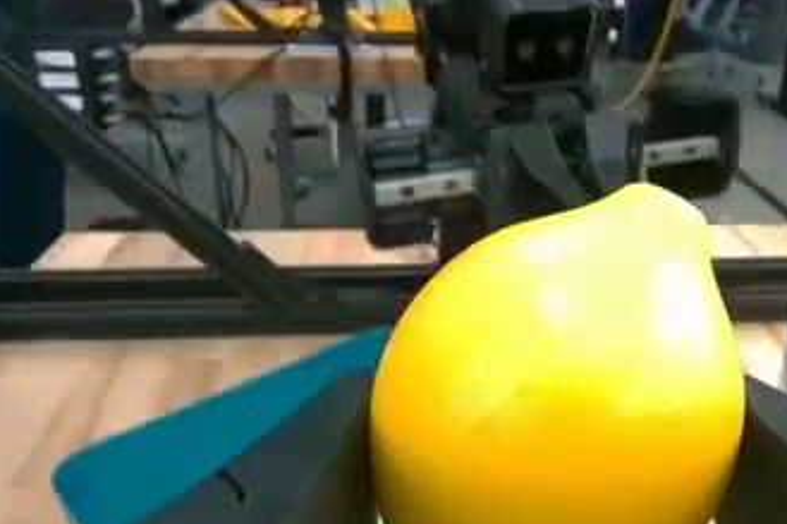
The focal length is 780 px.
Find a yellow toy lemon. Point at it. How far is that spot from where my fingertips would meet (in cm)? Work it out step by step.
Where the fingertips would meet: pixel (560, 401), depth ≈ 10.9 cm
Yellow toy lemon: pixel (563, 379), depth ≈ 8.0 cm
Ahead = object depth - fingertip depth = 8.0 - 10.9 = -2.9 cm
Right of the fingertips ≈ -0.3 cm
Down from the fingertips ≈ -0.7 cm
Straight-line distance = √(ahead² + right² + down²) = √((-2.9)² + (-0.3)² + (-0.7)²) = 3.0 cm
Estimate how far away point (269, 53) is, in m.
1.442
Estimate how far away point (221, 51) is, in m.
1.477
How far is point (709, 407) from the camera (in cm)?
8.4
